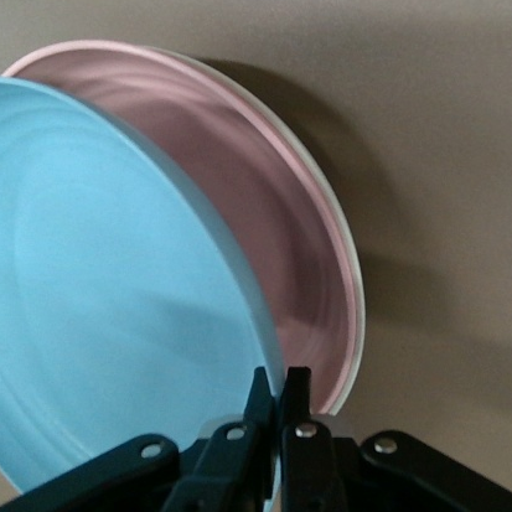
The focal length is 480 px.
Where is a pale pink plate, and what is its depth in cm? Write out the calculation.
Pixel: (226, 139)
Opposite edges: (90, 41), (364, 337)
Span in pixels = sqrt((364 - 90)**2 + (337 - 41)**2) = 403 px
Real span ~ 14.2 cm
Depth = focal length * real span / span in pixels = 480 * 14.2 / 403 = 16.9 cm
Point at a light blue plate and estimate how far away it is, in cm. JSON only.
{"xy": [93, 314], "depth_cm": 18.4}
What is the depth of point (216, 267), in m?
0.15
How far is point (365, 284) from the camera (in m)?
0.21
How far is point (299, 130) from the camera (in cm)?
19.9
